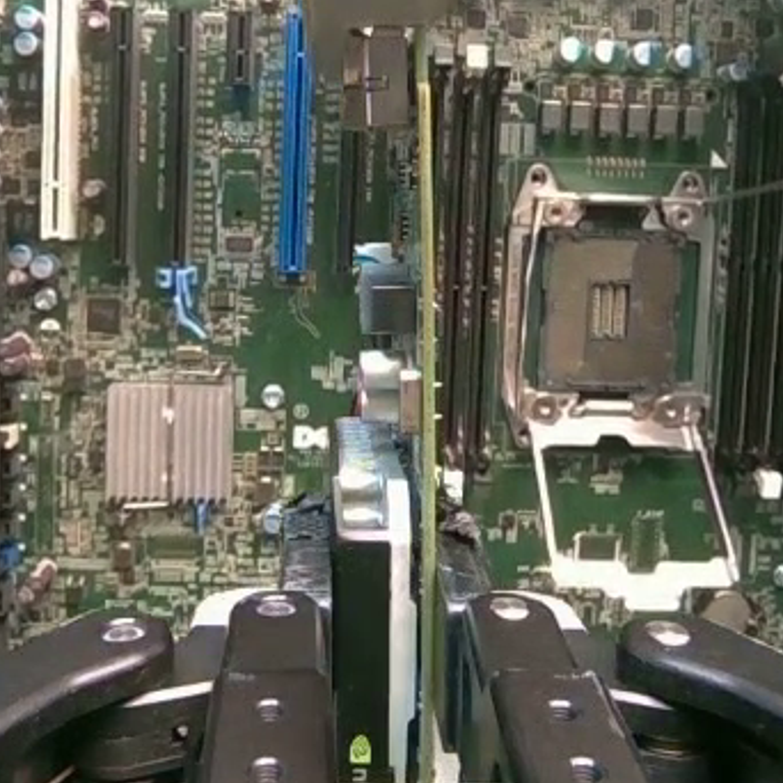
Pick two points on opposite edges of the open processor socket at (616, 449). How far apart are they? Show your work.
Actual size ≈ 13.8 cm
Endpoints: (599, 193), (627, 602)
Apparent size = √((627 - 599)² + (602 - 193)²) = 410 px
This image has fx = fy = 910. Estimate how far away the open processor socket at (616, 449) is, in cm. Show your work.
Depth = focal length · actual size / apparent size = 910 · 13.8 / 410 = 30.6 cm
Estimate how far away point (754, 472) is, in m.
0.324
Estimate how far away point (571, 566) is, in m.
0.289
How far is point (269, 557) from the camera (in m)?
0.331
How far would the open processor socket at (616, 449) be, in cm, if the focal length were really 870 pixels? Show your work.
Depth = focal length · actual size / apparent size = 870 · 13.8 / 410 = 29.3 cm
